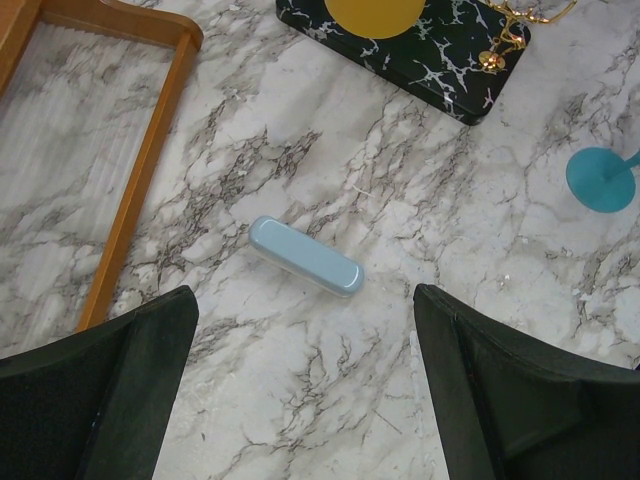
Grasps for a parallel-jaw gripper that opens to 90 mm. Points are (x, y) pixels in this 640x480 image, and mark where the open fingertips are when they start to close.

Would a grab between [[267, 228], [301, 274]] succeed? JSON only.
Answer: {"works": false, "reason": "too_narrow"}

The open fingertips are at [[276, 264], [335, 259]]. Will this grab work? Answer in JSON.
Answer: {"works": false, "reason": "too_narrow"}

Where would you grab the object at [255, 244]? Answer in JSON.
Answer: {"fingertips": [[293, 288], [318, 236]]}

